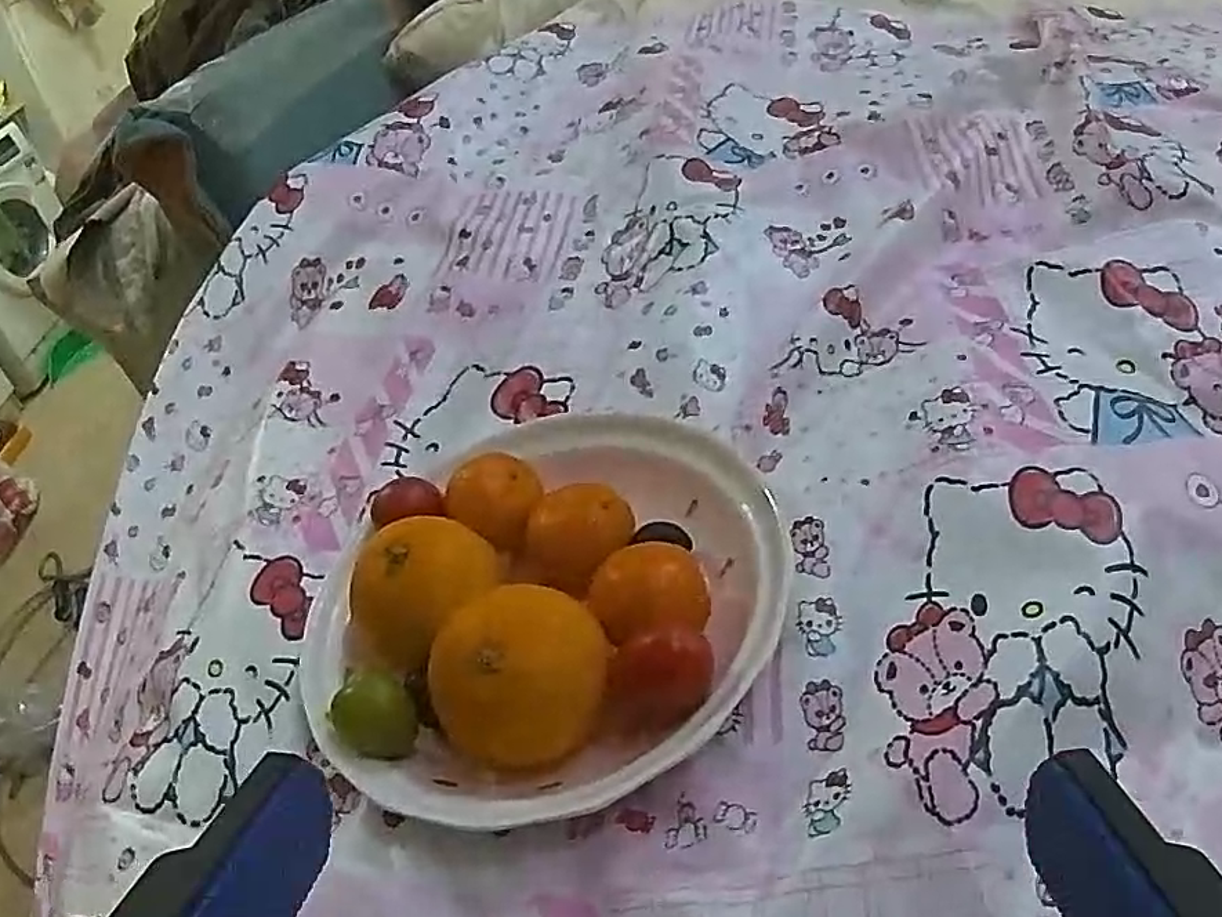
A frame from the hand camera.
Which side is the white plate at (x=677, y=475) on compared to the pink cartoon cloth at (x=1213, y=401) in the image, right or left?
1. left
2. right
1. left
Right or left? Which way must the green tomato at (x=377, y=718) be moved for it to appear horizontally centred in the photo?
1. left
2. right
2. right
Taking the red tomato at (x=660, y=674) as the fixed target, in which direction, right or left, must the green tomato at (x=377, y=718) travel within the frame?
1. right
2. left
1. right
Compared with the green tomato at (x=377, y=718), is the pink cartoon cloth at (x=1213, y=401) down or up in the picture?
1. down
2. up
2. up
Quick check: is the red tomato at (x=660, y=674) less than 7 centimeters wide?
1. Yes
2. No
1. Yes
